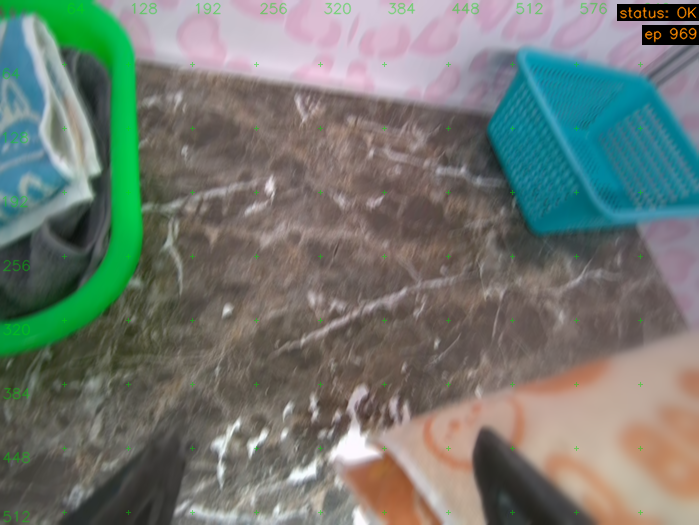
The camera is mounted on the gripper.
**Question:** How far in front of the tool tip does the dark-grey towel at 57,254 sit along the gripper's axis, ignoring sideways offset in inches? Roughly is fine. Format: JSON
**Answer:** {"answer_in": 4}

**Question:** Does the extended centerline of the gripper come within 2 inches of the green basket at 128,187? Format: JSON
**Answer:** {"answer": false}

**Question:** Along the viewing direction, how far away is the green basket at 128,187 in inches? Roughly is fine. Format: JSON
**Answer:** {"answer_in": 8}

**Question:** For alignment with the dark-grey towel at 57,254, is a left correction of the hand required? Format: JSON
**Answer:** {"answer": true}

